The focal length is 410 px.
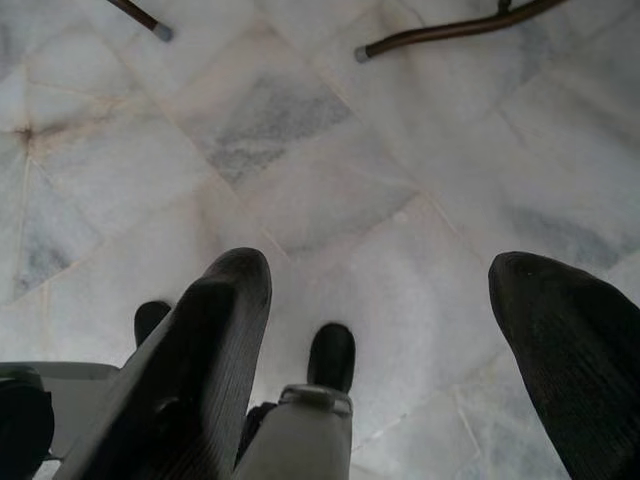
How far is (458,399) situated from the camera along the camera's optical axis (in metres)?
0.621

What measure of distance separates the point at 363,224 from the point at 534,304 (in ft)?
1.945

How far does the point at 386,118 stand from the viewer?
69.4 cm

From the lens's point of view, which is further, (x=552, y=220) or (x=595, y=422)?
(x=552, y=220)

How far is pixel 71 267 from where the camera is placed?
27.24 inches

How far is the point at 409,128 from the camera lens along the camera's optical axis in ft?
2.261

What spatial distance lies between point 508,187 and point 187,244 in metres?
0.554

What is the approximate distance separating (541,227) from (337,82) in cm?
42.8

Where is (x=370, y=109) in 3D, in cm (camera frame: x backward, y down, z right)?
(-69.9, -22.0, 9.3)

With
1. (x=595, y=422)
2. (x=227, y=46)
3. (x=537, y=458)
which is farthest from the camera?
(x=227, y=46)

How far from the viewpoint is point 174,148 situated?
71.1 cm

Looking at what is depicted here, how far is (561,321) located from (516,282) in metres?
0.018

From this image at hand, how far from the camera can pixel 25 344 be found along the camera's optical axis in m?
0.678

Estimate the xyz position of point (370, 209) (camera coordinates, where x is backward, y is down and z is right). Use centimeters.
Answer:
(-67.3, -4.3, 8.9)

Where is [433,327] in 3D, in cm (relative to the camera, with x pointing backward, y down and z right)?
(-63.9, 15.0, 18.7)

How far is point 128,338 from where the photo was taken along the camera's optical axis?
0.667 meters

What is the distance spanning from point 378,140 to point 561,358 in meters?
0.649

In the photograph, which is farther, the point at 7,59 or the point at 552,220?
the point at 7,59

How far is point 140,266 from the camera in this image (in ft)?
2.242

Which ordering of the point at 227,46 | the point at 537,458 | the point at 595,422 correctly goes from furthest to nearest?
1. the point at 227,46
2. the point at 537,458
3. the point at 595,422

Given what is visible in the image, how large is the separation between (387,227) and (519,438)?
15.20 inches

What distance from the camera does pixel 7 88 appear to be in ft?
2.490

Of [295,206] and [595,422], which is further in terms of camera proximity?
[295,206]
